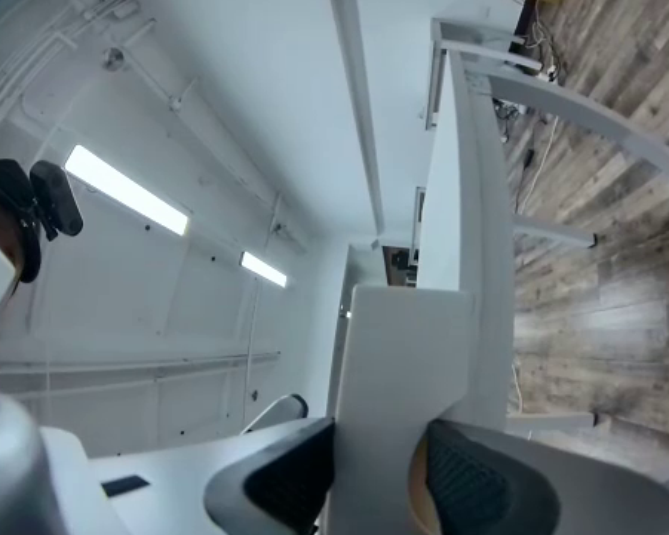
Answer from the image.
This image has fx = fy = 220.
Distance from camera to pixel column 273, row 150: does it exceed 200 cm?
yes
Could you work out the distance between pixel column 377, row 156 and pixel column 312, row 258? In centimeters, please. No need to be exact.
Somewhere around 285 cm.
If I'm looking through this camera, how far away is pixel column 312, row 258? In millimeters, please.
5191 mm, roughly.
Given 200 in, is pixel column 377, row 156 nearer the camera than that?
yes
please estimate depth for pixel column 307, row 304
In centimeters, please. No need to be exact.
I'd estimate 490 cm.
